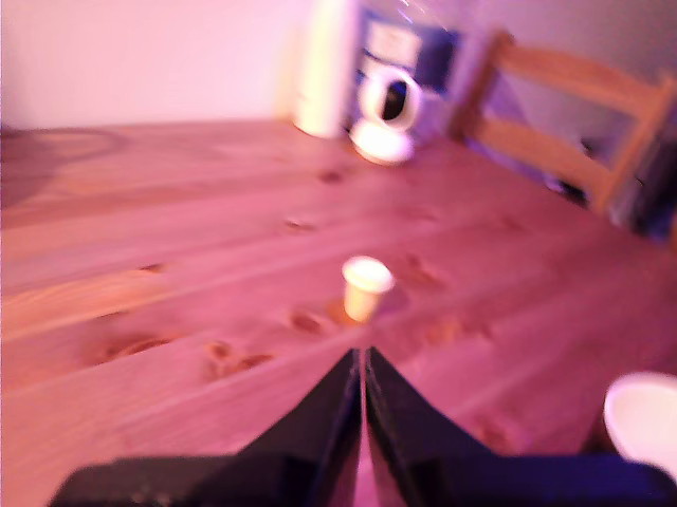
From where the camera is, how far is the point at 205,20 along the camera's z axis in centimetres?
59.6

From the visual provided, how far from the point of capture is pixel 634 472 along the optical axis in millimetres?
54

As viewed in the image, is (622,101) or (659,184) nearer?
(622,101)

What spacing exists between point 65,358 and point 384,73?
1.591 ft

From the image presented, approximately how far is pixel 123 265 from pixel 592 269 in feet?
1.503

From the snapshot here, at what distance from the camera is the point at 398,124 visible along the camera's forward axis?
2.060 ft

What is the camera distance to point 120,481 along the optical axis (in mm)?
55

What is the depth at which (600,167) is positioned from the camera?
0.749 m

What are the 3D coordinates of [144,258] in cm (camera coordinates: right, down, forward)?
(-15.9, 0.3, 39.8)

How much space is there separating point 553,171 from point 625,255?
0.282 m

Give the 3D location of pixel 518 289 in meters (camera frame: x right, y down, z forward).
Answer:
(0.171, 0.034, 0.454)

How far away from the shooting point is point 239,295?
379 millimetres

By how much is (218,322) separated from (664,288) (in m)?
0.453

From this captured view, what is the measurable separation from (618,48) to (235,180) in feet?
3.275

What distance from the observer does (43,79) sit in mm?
542

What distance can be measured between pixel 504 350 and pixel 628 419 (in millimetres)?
112

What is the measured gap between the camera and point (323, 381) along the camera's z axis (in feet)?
0.357

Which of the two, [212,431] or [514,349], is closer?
[212,431]

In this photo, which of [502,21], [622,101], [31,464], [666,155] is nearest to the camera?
[31,464]

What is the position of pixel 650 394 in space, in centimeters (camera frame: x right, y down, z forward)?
(17.5, 7.9, 27.0)

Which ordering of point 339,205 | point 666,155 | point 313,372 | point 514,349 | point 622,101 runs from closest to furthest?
point 313,372, point 514,349, point 339,205, point 622,101, point 666,155

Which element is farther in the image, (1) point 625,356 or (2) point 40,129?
(2) point 40,129

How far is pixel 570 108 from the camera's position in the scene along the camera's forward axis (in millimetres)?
1154
